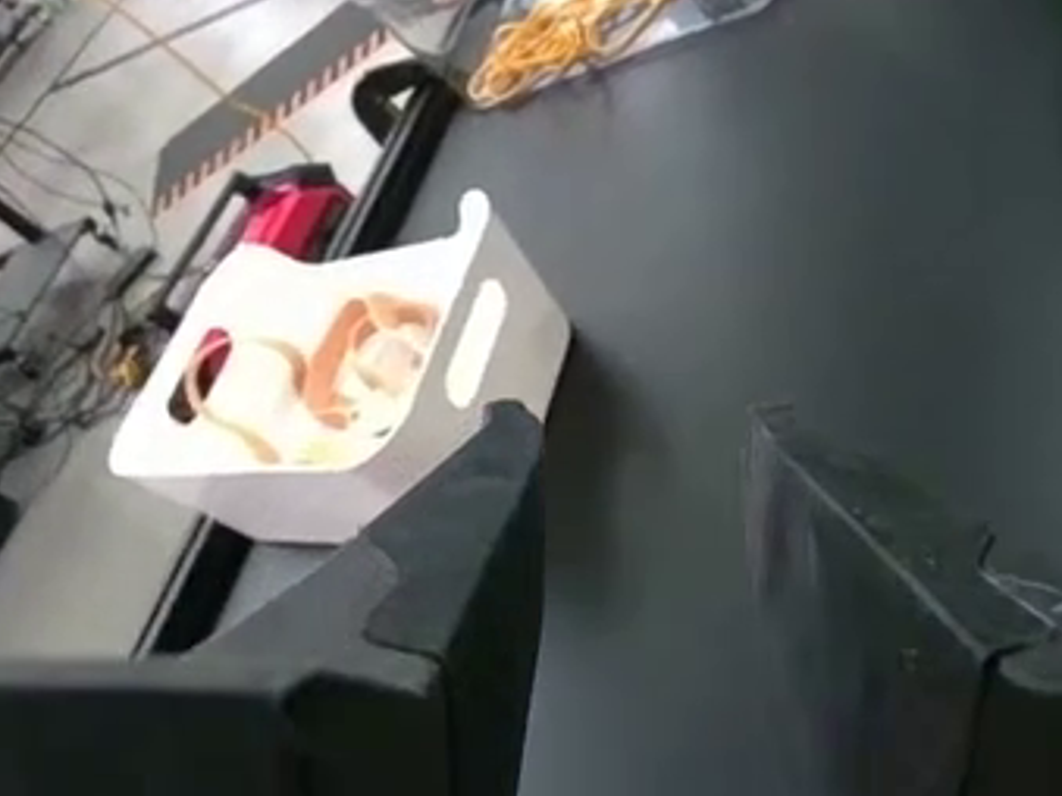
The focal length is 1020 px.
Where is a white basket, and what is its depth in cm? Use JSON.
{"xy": [270, 296], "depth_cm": 54.4}
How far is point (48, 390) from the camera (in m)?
2.954
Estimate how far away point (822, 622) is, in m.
0.080
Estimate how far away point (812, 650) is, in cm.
8.2
